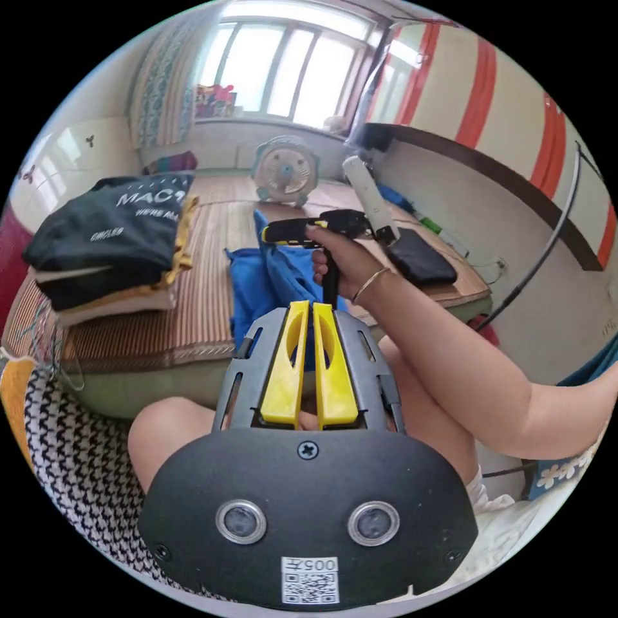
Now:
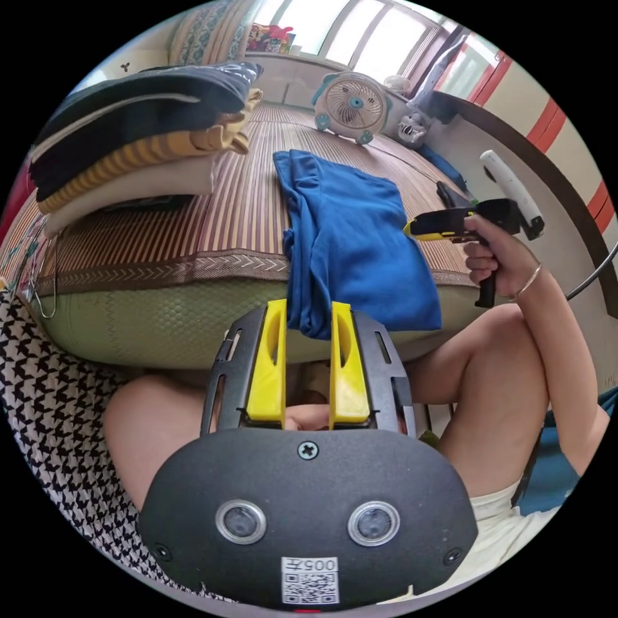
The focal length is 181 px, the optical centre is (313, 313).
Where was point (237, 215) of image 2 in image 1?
[195, 316]
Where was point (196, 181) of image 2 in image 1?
[161, 303]
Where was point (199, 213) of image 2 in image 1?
[170, 316]
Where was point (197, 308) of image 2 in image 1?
[180, 381]
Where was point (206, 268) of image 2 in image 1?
[181, 357]
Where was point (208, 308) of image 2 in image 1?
[186, 380]
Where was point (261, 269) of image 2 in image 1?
[213, 353]
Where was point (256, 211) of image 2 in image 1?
[207, 310]
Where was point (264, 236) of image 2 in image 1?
[216, 327]
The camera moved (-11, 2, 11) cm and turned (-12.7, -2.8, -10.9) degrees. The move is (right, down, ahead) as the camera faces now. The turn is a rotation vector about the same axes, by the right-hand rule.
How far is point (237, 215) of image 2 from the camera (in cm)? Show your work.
Match in image 1: (195, 316)
Lens distortion: too large to triangulate
Depth ~ 20.3 cm
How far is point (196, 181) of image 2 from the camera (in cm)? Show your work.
Match in image 1: (161, 303)
Lens distortion: too large to triangulate
Depth ~ 14.4 cm
